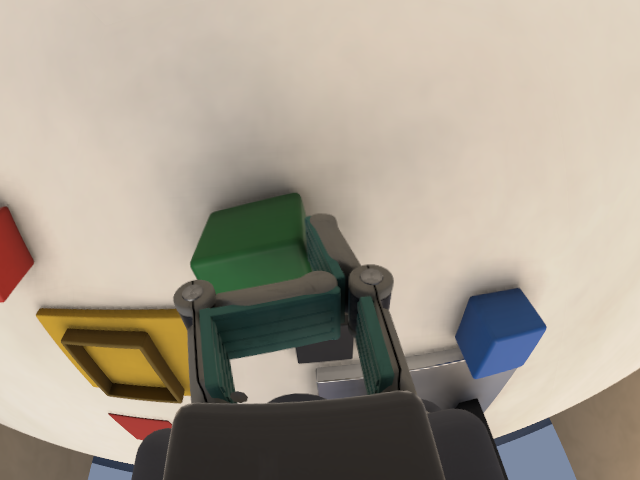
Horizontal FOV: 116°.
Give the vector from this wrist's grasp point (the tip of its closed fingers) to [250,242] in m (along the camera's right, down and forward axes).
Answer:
(-0.026, -0.005, 0.015)

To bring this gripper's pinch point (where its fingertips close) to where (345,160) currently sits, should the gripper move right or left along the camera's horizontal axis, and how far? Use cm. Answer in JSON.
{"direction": "right", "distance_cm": 2.3}

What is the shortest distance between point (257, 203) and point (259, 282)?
0.05 meters

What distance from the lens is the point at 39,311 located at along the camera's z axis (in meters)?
0.23

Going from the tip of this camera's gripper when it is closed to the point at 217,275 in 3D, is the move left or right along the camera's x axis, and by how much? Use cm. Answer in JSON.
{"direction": "left", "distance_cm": 4.3}

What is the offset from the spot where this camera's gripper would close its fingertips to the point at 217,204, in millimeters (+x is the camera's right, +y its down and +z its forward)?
(-56, -29, 55)

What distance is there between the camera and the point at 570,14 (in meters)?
0.13

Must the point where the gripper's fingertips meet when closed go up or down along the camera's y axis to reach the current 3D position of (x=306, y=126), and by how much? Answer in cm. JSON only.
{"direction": "up", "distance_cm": 7.0}

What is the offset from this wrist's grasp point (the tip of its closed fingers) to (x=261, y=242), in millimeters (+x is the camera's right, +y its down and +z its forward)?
(-20, -5, 13)

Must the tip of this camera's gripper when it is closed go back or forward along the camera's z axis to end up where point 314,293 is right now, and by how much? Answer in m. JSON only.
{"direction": "back", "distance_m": 0.037}

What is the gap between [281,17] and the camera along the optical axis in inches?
5.26

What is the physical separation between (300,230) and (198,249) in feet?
0.18

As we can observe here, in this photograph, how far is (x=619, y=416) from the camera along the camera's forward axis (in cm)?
188.1

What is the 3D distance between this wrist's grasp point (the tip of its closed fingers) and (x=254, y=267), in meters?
0.03

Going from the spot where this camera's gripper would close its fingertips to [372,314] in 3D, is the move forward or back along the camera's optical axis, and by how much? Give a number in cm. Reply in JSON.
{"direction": "back", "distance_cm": 4.6}

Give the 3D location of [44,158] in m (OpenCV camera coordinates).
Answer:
(-0.190, -0.056, 0.156)

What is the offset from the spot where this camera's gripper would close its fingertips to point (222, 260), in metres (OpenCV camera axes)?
(-0.039, 0.003, 0.012)

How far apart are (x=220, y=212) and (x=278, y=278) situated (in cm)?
6.2

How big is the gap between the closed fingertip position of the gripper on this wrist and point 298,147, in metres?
0.07

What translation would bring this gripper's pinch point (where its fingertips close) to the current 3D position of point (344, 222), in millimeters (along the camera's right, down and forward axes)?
(24, -18, 70)
